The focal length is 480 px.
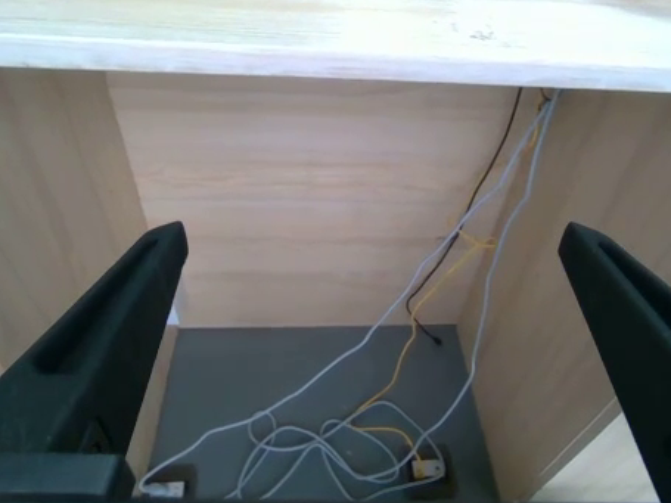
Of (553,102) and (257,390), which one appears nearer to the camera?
(553,102)

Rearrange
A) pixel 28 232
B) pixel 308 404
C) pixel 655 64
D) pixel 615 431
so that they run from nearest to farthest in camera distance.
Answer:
1. pixel 655 64
2. pixel 28 232
3. pixel 615 431
4. pixel 308 404

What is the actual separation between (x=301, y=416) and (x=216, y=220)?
49.6 cm

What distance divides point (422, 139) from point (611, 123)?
0.320 metres

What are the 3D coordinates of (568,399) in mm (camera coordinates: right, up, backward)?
(383, -242, -808)

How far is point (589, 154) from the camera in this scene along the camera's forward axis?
2.473 ft

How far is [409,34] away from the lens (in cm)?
28.8

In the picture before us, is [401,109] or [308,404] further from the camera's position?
[308,404]

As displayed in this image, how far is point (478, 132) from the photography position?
0.922m

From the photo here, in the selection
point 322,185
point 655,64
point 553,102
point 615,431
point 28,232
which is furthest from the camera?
point 322,185

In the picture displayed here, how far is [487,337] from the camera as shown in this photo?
3.712ft

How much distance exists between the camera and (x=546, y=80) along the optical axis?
0.271 metres

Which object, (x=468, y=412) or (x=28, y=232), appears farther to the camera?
(x=468, y=412)

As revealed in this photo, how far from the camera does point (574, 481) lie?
87.2 centimetres

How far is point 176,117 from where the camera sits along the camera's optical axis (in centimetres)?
87.7

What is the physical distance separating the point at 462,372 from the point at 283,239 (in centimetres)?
56.8

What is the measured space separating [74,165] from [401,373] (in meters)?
0.866

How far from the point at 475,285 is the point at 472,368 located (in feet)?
0.673

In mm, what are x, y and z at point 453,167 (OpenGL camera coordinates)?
(234, 164, -976)

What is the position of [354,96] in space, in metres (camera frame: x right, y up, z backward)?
(0.035, 0.267, -0.862)

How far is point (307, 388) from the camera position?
3.962 feet

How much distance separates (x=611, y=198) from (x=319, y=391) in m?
0.779

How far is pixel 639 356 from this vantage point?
10.0 centimetres
